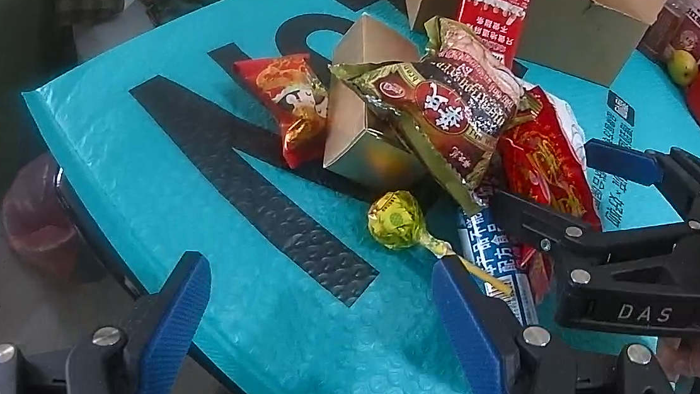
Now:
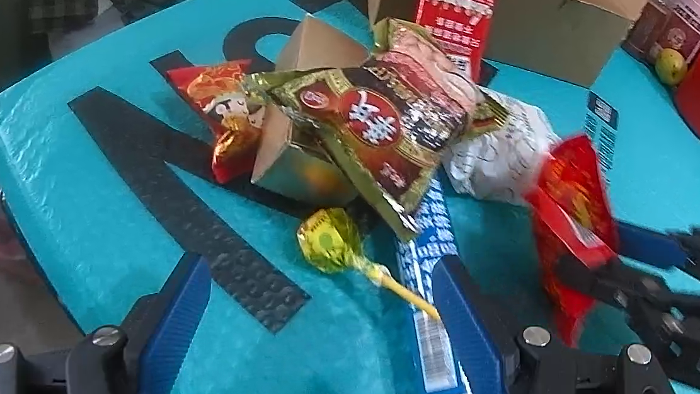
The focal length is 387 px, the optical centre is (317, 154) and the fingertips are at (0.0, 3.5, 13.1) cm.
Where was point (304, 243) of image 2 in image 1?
[375, 222]
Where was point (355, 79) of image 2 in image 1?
[425, 72]
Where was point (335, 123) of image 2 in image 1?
[411, 111]
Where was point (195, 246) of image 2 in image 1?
[269, 227]
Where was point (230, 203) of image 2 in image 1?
[299, 187]
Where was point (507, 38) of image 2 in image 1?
[537, 39]
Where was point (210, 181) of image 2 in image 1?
[278, 167]
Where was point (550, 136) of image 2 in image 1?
[577, 129]
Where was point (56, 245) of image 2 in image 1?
[130, 229]
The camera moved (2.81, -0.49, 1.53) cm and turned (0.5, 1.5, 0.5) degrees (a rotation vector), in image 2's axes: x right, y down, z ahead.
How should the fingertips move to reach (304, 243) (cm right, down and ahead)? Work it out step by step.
Same point in image 1: (375, 222)
Lens distortion: small
With the camera's turn undone = (375, 222) rotated by (-0.5, -1.5, -0.5) degrees = (365, 225)
Shift in x = 365 - 304 = 61 px
Pixels from centre = 365 - 317 = 48 px
Depth = (focal length * move right - pixels from centre * move ahead) / shift = (387 * 2.81 - 48 * 1.53) / 61 = (1087.47 - 73.44) / 61 = 1014.03 / 61 = 16.6 cm
Right of the camera = (x - centre x) * depth / focal length = (304 - 317) * 16.6 / 387 = -0.6 cm
Down from the camera = (y - centre y) * depth / focal length = (243 - 154) * 16.6 / 387 = 3.8 cm
Offset = (right, down, depth) - fingertips = (-0.6, 3.8, 16.6) - (0.0, 3.5, 13.1) = (-0.6, 0.3, 3.5) cm
Between the fingers? no
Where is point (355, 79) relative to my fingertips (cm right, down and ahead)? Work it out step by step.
Same point in image 1: (425, 72)
Lens distortion: too large to triangulate
Depth ≈ 15.0 cm
Right of the camera = (x - centre x) * depth / focal length = (355 - 317) * 15.0 / 387 = 1.5 cm
Down from the camera = (y - centre y) * depth / focal length = (79 - 154) * 15.0 / 387 = -2.9 cm
Offset = (right, down, depth) - fingertips = (1.5, -2.9, 15.0) - (0.0, 3.5, 13.1) = (1.5, -6.4, 1.9) cm
Between the fingers? no
